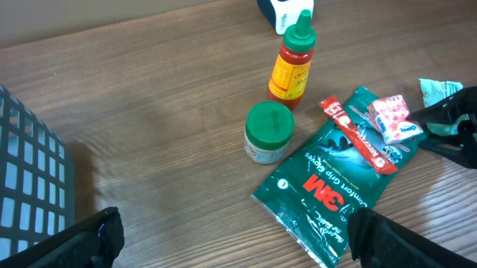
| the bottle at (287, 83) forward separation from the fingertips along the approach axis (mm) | 285 |
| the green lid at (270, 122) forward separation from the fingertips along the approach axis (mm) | 230 |
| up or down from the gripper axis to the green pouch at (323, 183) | down |
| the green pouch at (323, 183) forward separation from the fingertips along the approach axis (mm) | 219 |
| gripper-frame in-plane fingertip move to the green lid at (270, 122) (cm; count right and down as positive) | [+4.3, +5.7] |
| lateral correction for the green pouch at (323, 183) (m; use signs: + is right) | +0.126 |
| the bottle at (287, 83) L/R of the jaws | right |
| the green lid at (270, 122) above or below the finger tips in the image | above |
